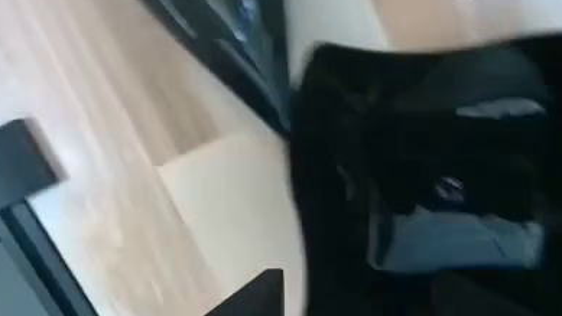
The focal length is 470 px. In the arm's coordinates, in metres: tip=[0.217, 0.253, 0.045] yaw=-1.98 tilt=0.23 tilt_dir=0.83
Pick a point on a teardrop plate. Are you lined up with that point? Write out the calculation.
Teardrop plate: at (214, 12)
Where the gripper would land: (368, 258)
Gap right in the image: about -0.045 m
Gap up in the image: about 0.063 m
Image right, in the arm's axes = (cos(yaw), sin(yaw)) = (cos(-1.98), sin(-1.98)) = (-0.398, -0.917)
Image up, in the arm's axes = (-sin(yaw), cos(yaw)) = (0.917, -0.398)
Move = gap right * image right + gap up * image up = -0.045 * (-0.398, -0.917) + 0.063 * (0.917, -0.398) = (0.076, 0.016) m
Goal = tip + move = (0.217, 0.253) + (0.076, 0.016) = (0.293, 0.269) m
Distance to move = sqrt(0.076^2 + 0.016^2) = 0.078 m
Lined up (within 0.02 m)? 0.078 >= 0.02, so no
